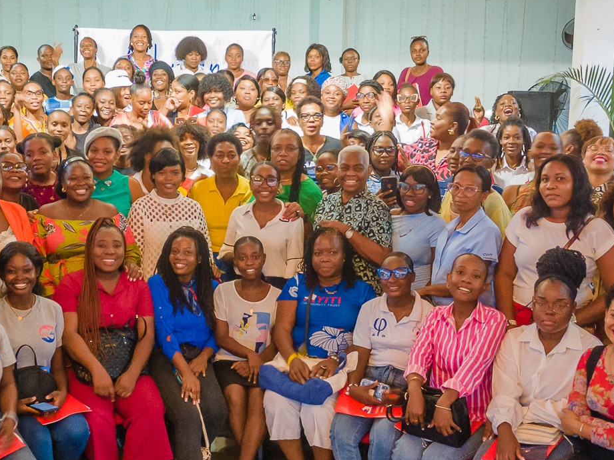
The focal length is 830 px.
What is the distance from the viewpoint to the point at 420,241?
13.9 ft

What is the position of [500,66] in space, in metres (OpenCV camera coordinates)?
(2.79, -2.39, 12.33)

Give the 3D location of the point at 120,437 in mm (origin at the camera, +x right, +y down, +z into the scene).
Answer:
(-878, 978, 3853)

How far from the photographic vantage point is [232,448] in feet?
15.0

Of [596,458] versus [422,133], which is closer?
[596,458]

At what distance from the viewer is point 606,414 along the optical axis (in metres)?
3.21

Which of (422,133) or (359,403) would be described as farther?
(422,133)

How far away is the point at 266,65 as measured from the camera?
9745 mm

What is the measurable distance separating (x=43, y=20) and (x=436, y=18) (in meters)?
5.57

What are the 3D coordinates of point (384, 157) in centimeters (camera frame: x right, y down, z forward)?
(45, -43, 488)

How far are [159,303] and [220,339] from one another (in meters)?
0.35

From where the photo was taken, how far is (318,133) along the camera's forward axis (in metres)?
5.84

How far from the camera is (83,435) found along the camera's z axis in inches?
140

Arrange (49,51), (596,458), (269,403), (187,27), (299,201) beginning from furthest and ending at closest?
(187,27), (49,51), (299,201), (269,403), (596,458)

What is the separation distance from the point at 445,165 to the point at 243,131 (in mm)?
1369

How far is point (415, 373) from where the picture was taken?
12.1ft

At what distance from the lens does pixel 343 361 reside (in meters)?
4.03

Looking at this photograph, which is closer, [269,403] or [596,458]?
[596,458]

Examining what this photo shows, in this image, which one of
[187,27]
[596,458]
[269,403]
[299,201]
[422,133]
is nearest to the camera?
[596,458]

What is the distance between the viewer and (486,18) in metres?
12.2

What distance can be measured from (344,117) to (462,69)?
19.5 feet

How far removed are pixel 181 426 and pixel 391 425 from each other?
0.94 meters

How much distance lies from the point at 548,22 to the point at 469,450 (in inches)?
393
